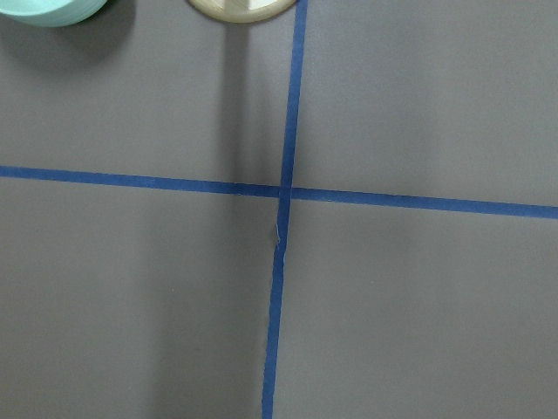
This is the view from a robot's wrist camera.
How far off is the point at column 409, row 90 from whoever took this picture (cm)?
34.9
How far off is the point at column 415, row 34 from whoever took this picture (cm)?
35.2
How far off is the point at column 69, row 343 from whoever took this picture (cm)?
35.0
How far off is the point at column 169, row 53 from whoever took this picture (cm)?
36.3
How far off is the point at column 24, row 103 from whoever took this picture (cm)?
36.7
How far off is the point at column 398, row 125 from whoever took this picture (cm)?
34.8
